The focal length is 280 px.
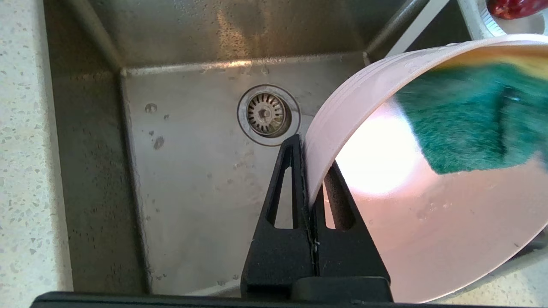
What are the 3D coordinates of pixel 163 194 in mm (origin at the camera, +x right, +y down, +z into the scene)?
(-177, 59, 440)

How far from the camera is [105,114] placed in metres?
0.366

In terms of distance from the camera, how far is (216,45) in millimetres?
462

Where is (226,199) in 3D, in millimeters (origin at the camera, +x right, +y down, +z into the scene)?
(-81, 69, 466)

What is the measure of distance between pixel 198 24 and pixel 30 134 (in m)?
0.278

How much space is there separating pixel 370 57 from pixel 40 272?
594 mm

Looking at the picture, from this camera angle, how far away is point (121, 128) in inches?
16.74

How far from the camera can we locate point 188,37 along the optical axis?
0.432 meters

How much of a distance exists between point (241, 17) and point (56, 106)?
11.07 inches

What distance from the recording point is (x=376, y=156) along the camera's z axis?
0.174 metres

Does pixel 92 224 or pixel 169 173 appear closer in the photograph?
pixel 92 224

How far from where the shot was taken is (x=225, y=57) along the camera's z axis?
497 millimetres

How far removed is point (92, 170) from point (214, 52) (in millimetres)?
285

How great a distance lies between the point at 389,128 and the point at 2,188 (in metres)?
0.278

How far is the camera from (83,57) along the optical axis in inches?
12.77

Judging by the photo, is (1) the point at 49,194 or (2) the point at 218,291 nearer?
(1) the point at 49,194

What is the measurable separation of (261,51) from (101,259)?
40.1 centimetres

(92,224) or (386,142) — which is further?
(92,224)

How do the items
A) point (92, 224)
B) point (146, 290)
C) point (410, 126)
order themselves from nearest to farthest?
point (410, 126) < point (92, 224) < point (146, 290)

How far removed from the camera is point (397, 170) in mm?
179

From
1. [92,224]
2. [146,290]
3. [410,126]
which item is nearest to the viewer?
[410,126]

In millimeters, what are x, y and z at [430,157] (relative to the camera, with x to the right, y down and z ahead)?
(97, 0, 173)

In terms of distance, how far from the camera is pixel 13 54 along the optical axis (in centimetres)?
22.6
